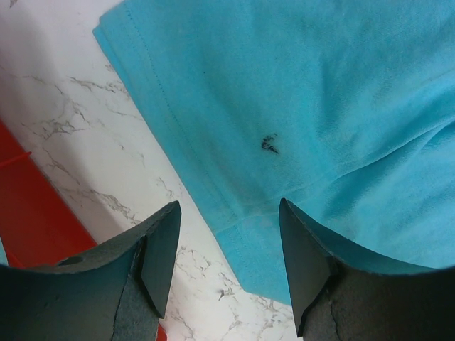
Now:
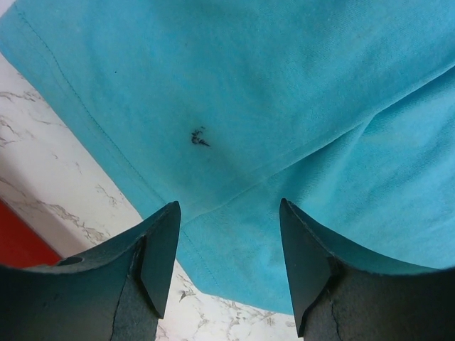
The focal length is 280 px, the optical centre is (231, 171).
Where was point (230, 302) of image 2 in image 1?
[268, 303]
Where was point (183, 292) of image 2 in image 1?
[222, 291]
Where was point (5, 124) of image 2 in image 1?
[78, 112]
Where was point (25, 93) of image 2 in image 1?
[107, 84]
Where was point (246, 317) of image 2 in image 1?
[281, 320]
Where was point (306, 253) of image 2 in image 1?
on the gripper
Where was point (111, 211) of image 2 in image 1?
hidden
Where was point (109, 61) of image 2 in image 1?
[200, 62]
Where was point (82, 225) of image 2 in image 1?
[131, 217]
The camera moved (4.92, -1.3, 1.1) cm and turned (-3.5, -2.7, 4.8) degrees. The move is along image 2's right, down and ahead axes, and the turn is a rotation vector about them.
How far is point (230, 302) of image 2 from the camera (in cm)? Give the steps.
In image 1: (268, 303)
Lens distortion: small
With the camera's turn undone = (268, 303) rotated by (3.5, 2.7, -4.8) degrees = (290, 280)
Parallax in x = 290 - 230 = 60 px
Pixels from centre = 290 - 231 = 59 px
Depth = (focal length × move right - pixels from centre × move ahead) / parallax = (280 × 4.92 - 59 × 1.1) / 60 = (1377.6 - 64.9) / 60 = 1312.7 / 60 = 21.9 cm
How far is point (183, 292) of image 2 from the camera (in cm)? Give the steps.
In image 1: (222, 291)
Lens distortion: small
With the camera's turn undone = (222, 291) rotated by (3.5, 2.7, -4.8) degrees = (244, 271)
Parallax in x = 244 - 183 = 61 px
Pixels from centre = 244 - 231 = 13 px
Depth = (focal length × move right - pixels from centre × move ahead) / parallax = (280 × 4.92 - 13 × 1.1) / 61 = (1377.6 - 14.3) / 61 = 1363.3 / 61 = 22.3 cm
